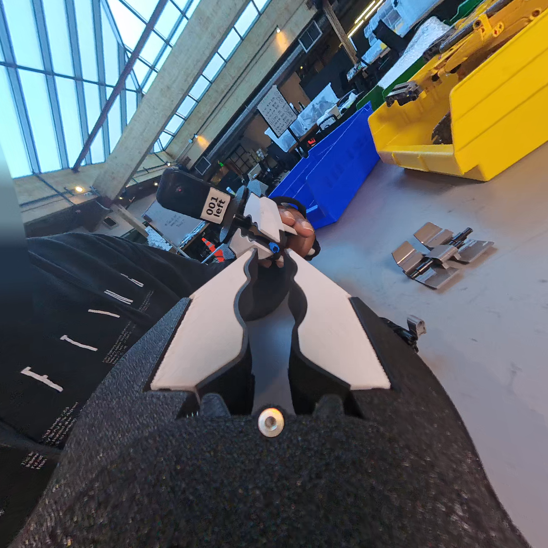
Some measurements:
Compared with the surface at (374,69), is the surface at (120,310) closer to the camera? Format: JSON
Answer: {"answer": true}
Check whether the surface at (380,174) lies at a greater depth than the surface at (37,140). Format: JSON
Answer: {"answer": false}
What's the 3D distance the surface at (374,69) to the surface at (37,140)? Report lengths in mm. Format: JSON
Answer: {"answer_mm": 6141}
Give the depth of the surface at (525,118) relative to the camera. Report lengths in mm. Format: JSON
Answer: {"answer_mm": 206}
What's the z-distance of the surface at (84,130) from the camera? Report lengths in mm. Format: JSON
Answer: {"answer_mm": 4956}
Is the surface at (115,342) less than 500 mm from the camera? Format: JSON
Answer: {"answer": true}
